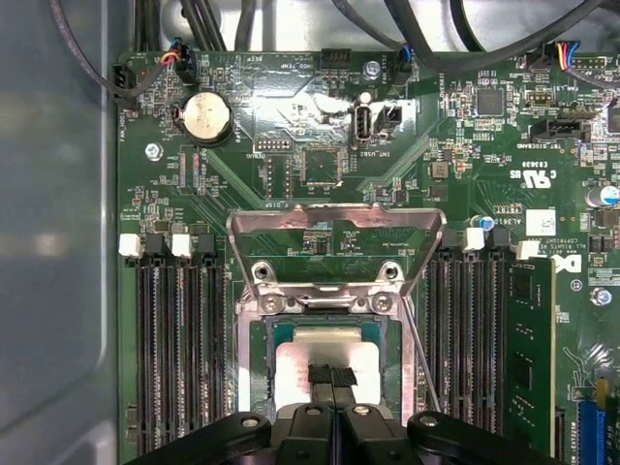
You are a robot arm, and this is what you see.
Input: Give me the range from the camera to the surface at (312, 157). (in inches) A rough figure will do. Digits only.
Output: 7
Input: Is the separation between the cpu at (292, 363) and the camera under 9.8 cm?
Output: no
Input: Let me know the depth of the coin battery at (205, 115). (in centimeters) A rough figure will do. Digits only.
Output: 16
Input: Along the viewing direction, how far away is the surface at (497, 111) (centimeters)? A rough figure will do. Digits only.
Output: 17
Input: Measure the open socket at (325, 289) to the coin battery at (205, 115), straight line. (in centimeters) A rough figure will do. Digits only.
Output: 9
